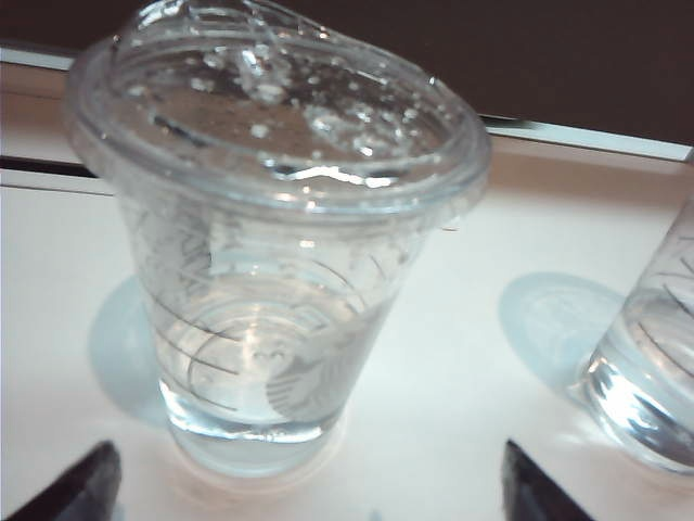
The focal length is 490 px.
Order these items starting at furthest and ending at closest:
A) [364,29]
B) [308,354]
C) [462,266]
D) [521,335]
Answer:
1. [364,29]
2. [462,266]
3. [521,335]
4. [308,354]

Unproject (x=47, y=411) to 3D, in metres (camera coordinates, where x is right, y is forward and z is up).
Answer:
(-0.106, 0.170, -0.052)

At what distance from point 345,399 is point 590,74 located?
0.368 m

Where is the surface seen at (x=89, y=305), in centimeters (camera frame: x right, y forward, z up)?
(-11.3, 21.0, -1.9)

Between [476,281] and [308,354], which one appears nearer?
[308,354]

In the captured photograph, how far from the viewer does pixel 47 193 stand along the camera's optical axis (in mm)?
261

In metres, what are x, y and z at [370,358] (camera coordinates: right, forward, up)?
(0.006, 0.219, -0.043)

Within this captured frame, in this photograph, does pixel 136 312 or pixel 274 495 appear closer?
pixel 274 495

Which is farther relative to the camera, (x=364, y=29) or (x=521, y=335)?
(x=364, y=29)

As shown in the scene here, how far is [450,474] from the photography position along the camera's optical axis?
0.183 meters

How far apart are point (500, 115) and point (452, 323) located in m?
0.260

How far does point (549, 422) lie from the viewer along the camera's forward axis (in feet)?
0.693

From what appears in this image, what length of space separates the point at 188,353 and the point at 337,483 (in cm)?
7.8

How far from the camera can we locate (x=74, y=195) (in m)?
0.263

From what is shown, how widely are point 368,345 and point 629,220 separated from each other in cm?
26.6

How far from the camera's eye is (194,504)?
0.157 metres

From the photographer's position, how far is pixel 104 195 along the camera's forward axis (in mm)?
269

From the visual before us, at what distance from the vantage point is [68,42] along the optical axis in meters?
0.356

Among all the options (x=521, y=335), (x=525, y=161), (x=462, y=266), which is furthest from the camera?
(x=525, y=161)

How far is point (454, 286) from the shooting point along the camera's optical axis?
27.1cm

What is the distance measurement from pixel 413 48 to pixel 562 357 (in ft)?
0.864

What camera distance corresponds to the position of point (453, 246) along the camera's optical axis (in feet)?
0.986
